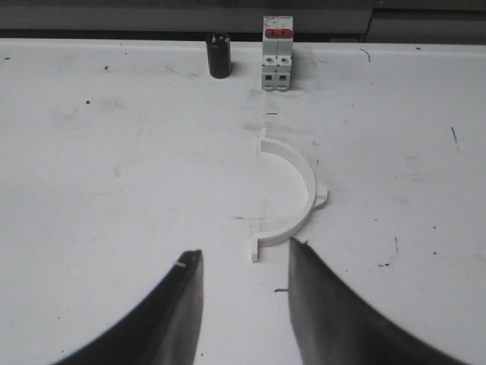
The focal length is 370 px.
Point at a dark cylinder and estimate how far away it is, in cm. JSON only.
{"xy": [216, 41], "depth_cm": 45.6}
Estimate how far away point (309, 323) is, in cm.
8.9
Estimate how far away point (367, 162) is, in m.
0.42
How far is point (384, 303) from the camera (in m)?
0.33
